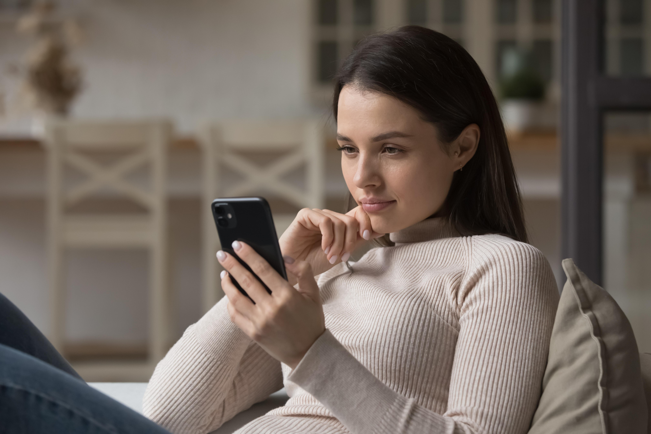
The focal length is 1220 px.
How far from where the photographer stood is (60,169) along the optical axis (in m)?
4.80

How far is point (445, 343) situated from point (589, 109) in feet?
7.26

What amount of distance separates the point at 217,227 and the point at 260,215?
101 mm

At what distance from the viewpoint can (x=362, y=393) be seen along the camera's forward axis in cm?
122

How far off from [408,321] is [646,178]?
2.33m

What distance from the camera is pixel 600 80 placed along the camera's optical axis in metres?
3.54

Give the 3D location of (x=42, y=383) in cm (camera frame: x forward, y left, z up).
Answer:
(114, 27, -16)

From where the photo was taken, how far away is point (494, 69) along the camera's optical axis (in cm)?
679

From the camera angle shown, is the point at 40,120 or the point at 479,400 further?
the point at 40,120

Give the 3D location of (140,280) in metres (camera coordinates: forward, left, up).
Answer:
(6.68, 1.02, -0.35)

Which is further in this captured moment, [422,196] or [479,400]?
[422,196]

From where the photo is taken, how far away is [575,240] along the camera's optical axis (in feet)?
11.7

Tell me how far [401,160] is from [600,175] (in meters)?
2.08

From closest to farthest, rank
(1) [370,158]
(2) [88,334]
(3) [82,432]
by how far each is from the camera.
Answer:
(3) [82,432]
(1) [370,158]
(2) [88,334]

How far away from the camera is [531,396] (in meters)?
1.31

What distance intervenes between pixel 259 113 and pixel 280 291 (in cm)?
577

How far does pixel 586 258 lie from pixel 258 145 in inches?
64.3

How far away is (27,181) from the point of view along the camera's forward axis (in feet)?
17.1

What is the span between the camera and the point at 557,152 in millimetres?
4930

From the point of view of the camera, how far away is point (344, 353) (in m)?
1.23

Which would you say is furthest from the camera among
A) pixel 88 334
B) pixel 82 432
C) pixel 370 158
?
pixel 88 334

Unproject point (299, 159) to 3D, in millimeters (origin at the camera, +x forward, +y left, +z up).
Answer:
(4785, 104, 225)
